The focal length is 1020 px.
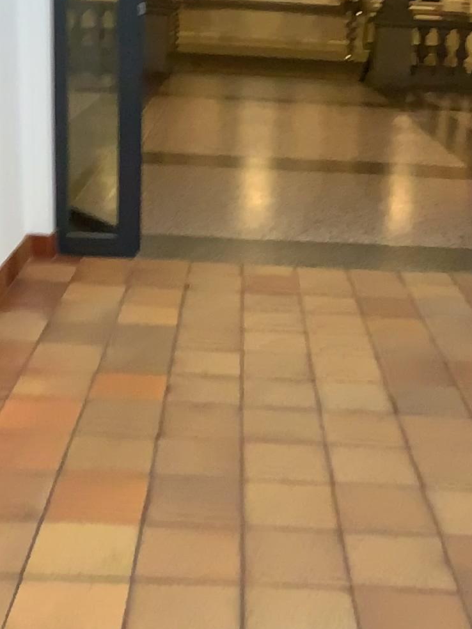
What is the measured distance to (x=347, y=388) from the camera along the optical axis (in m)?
3.48

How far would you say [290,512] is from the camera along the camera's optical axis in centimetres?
269

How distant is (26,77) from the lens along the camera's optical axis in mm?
4496

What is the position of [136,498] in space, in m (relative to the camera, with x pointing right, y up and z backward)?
(-0.26, -0.48, -2.73)

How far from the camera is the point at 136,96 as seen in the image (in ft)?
15.7

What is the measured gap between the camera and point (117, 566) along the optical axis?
2424 millimetres

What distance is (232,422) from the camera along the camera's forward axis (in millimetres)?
3194

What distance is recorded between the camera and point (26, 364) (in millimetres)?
3570

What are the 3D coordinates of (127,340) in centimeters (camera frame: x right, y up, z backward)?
(-41, -10, -385)

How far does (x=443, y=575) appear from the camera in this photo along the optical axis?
2434 mm

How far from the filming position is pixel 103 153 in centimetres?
489
